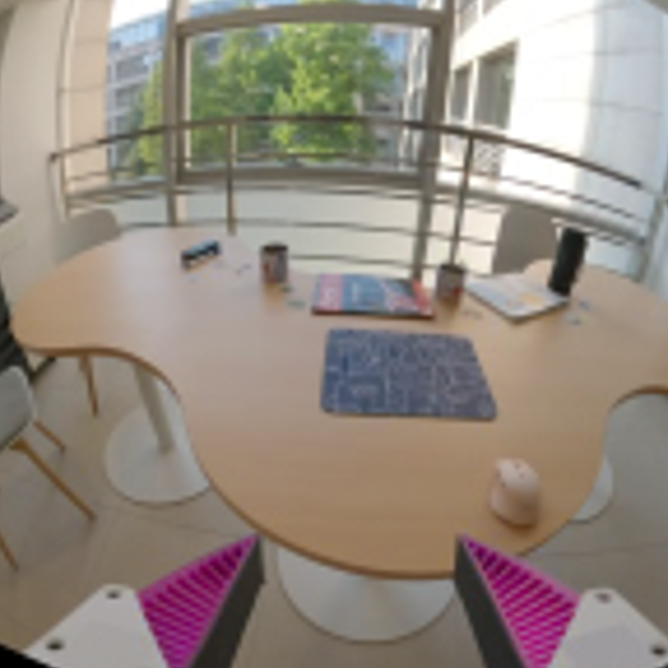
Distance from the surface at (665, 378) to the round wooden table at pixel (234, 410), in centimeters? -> About 101.5 cm
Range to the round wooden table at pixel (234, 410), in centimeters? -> About 64.5 cm
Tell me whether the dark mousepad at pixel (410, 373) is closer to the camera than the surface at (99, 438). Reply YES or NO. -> YES
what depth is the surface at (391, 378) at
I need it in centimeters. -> About 72.3 cm
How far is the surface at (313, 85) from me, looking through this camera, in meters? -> About 1.976 m
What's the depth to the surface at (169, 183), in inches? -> About 90.6 in
